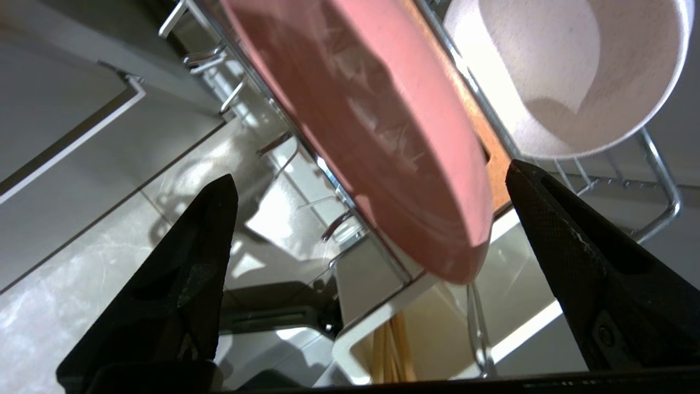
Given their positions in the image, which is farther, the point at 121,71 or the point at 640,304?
the point at 121,71

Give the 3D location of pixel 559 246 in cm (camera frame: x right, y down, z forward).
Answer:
(5.8, 1.3, 9.9)

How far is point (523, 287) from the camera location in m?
0.253

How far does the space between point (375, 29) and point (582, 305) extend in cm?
9.2

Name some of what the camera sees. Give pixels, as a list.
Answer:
- pink plate (372, 126)

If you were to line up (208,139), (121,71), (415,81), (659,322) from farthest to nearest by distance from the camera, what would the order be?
1. (208,139)
2. (121,71)
3. (415,81)
4. (659,322)

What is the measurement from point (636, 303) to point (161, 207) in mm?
857

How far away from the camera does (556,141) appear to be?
0.231 m

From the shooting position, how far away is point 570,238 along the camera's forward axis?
0.094 meters

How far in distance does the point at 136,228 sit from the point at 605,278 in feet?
2.837

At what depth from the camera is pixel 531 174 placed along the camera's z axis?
0.378 ft

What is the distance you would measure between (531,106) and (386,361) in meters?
0.199

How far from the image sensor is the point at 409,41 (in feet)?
0.336

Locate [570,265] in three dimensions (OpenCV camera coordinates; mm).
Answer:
(59, 17, 95)

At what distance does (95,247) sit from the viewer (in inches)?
30.29

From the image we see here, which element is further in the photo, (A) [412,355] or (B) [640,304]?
(A) [412,355]

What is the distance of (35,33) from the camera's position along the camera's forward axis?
229 millimetres

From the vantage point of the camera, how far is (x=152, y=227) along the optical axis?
773 millimetres
